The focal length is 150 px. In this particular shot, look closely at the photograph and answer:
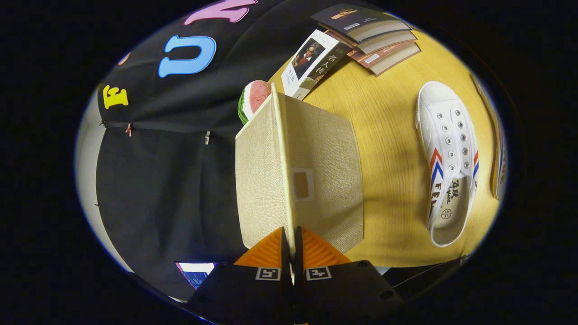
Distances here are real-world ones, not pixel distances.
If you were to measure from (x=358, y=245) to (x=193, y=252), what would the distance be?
99.9cm

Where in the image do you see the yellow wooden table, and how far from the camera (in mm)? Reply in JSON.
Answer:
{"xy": [388, 113], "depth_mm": 217}

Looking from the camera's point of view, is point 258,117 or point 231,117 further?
point 231,117

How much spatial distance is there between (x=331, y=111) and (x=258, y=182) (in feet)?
0.882

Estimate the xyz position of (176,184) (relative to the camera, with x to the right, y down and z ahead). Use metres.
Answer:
(-0.793, 0.125, 0.776)

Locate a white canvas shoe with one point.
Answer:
(447, 167)

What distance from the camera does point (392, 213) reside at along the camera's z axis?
219mm

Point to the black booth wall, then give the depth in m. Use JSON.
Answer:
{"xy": [171, 180], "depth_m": 0.762}

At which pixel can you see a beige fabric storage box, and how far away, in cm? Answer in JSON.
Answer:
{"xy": [327, 189], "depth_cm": 19.6}

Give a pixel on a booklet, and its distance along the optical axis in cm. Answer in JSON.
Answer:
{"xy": [311, 63], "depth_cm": 28.5}

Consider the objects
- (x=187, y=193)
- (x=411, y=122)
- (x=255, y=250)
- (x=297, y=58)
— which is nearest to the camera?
(x=255, y=250)

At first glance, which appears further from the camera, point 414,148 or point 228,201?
point 228,201

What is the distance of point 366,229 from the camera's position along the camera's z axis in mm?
261

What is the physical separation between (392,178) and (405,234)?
12.8 centimetres

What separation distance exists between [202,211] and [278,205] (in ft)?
3.044

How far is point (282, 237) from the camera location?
4.92 inches

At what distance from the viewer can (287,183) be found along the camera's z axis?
0.485ft

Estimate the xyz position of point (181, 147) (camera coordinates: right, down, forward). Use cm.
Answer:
(-82.9, -18.0, 86.6)

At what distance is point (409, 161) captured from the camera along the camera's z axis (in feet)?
0.632

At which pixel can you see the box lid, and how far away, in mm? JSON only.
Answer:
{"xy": [259, 180], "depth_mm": 200}

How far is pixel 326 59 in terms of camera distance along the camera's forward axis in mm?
247

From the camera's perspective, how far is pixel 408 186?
19.4 cm

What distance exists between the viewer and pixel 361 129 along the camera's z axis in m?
0.272
